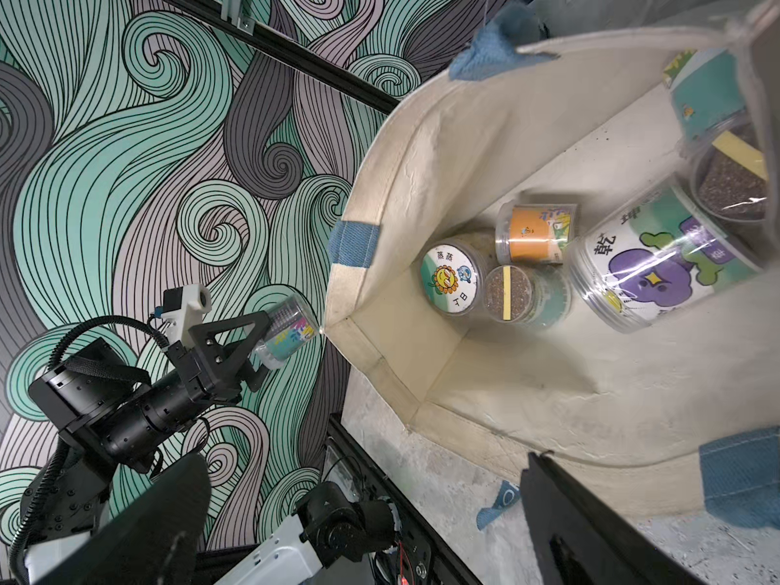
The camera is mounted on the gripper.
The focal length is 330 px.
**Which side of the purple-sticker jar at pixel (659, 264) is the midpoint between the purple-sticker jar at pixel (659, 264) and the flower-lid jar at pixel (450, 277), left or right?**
Left.

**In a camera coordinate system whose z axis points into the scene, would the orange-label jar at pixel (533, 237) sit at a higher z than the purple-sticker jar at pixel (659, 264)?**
Yes.

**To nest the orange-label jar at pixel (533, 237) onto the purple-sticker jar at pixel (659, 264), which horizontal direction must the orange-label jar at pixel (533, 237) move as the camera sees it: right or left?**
Right.

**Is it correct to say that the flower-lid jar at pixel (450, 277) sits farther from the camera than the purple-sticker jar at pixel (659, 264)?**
Yes.

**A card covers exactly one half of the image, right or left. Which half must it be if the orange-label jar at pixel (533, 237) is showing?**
Left.

